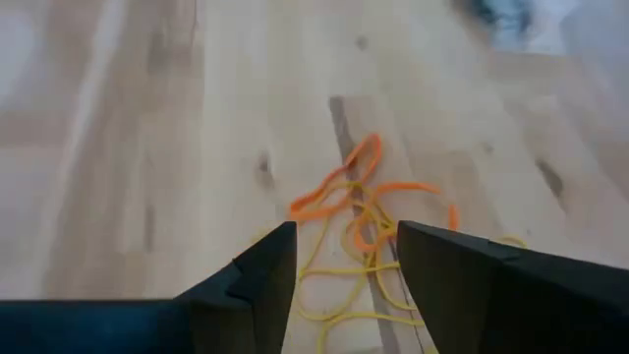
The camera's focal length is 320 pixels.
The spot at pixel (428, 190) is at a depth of 19.9 cm.
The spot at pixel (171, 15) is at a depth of 27.3 cm.
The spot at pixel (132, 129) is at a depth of 21.3 cm.
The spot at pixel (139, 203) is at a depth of 18.8 cm.
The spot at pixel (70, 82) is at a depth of 23.2 cm.
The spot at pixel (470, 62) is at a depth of 25.8 cm.
